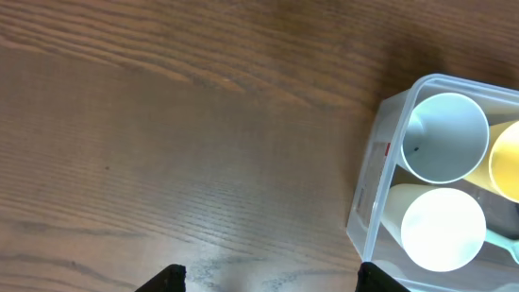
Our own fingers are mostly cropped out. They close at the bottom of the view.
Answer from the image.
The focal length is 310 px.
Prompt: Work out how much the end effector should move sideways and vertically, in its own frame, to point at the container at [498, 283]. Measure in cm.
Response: 29.0 centimeters to the right and 21.8 centimeters down

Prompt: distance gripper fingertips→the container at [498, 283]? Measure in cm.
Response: 41.7 centimeters

